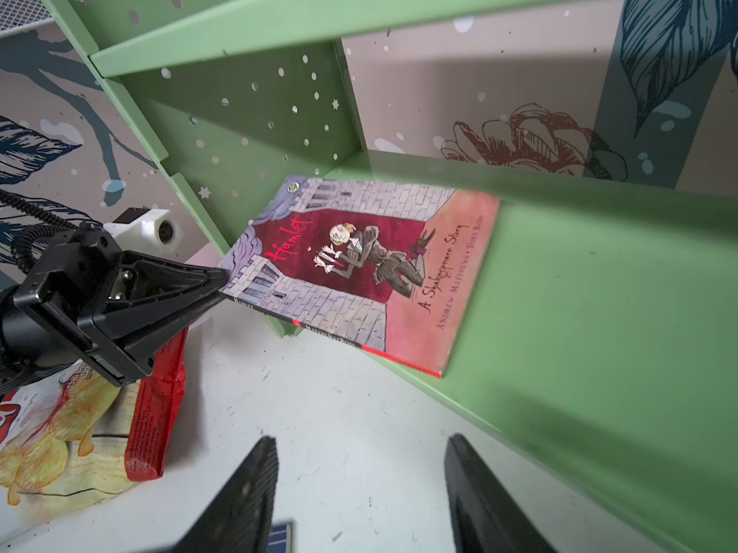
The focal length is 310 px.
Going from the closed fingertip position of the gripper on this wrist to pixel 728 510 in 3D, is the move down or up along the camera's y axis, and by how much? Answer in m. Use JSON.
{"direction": "down", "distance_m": 0.022}

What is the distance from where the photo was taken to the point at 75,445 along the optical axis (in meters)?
0.27

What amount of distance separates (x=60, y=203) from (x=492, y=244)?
0.57 metres

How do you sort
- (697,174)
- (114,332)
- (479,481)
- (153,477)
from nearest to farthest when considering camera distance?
(479,481) < (114,332) < (153,477) < (697,174)

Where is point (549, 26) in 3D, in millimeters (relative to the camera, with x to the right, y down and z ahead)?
(187, -243, 325)

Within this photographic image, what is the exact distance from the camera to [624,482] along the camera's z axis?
11.7cm

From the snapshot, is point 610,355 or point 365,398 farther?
point 365,398

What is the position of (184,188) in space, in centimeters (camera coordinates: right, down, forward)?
(-13.9, -6.1, 22.8)

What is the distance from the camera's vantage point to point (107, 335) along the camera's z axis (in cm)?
19.7

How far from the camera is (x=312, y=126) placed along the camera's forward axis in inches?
11.84

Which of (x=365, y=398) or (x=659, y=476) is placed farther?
(x=365, y=398)

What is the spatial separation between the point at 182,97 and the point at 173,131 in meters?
0.02

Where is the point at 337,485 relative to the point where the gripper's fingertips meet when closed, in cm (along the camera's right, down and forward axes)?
(-2.4, 10.7, 15.5)

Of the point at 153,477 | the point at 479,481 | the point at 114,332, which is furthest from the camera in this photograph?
the point at 153,477

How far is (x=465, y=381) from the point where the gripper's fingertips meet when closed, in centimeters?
7.5

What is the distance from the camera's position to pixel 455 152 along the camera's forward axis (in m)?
0.47

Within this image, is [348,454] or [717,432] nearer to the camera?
[717,432]

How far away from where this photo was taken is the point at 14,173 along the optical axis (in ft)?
1.26

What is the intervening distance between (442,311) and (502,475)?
142 mm

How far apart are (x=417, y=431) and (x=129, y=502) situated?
26.7 cm

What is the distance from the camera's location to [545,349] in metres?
0.15

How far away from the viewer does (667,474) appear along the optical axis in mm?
115

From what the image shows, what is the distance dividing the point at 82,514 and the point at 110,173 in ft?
1.36

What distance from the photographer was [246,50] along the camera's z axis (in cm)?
9.0

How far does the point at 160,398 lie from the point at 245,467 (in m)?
0.30

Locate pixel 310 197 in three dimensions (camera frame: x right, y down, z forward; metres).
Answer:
(-0.053, -0.066, 0.278)

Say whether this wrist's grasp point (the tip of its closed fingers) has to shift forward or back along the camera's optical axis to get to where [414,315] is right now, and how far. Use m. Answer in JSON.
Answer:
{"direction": "forward", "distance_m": 0.084}
